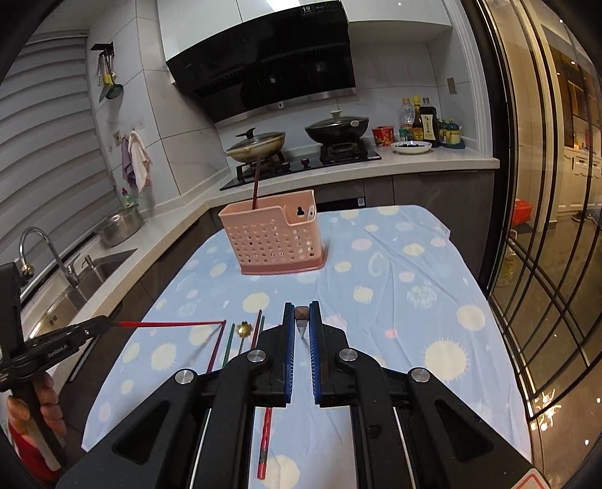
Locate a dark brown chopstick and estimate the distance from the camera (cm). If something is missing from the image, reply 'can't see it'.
(301, 319), 12.4 cm
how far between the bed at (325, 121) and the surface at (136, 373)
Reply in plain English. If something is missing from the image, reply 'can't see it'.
can't see it
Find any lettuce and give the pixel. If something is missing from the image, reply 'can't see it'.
can't see it
